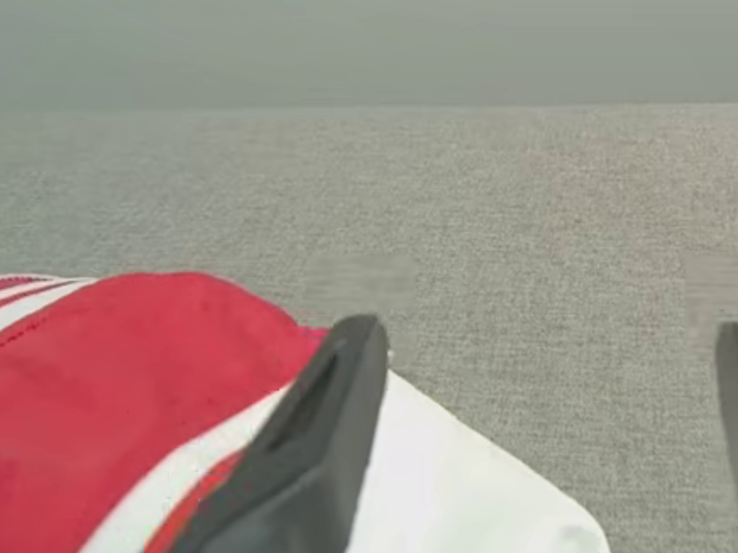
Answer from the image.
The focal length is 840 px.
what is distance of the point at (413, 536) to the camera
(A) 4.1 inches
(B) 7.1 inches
(B)
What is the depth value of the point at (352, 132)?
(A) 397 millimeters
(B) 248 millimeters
(A)
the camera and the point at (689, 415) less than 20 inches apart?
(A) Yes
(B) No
(A)
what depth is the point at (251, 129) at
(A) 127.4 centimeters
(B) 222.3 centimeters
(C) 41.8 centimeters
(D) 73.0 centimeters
(C)
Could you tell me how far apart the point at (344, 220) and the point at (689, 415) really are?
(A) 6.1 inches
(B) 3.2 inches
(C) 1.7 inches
(A)
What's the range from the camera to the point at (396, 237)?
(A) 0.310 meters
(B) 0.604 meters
(A)
